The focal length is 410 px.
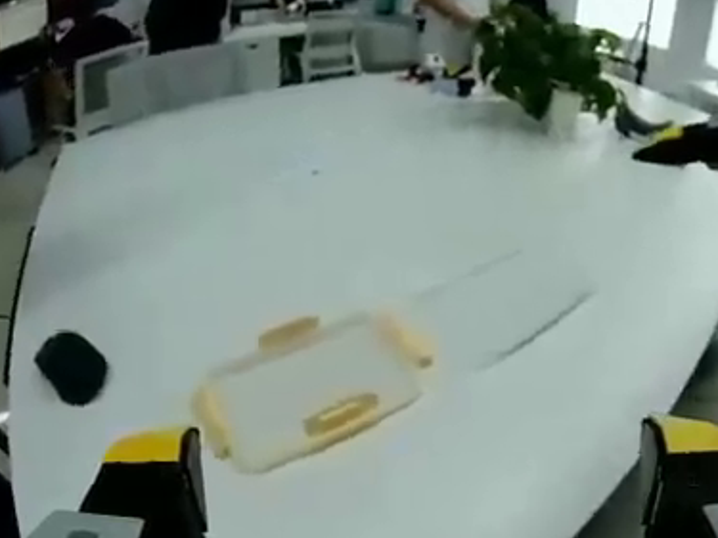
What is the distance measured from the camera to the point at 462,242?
497 mm

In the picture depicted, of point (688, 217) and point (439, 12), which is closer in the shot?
point (688, 217)

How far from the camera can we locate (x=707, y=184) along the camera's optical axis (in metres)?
0.652

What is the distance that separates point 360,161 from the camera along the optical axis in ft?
2.240

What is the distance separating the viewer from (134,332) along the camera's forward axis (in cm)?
38.2

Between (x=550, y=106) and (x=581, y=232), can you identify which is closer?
(x=581, y=232)

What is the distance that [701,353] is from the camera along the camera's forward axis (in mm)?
322

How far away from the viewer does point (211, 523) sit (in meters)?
0.240

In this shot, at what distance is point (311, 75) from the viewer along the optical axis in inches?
108.20

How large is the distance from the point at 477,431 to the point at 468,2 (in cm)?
164.5

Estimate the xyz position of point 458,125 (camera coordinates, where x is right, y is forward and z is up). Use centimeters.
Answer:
(21.5, 84.0, 31.8)

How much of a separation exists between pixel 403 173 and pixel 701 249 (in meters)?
0.511

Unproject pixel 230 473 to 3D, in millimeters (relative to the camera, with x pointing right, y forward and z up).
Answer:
(-103, 273, -156)

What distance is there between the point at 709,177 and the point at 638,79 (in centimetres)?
156.5

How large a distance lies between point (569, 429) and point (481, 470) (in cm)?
8.5

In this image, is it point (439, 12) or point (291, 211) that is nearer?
point (291, 211)

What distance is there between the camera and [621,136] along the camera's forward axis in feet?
2.799

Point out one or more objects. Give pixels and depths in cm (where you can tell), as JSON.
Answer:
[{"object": "clear container", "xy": [311, 391]}, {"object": "yellow latches", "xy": [341, 412], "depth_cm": 28.6}]
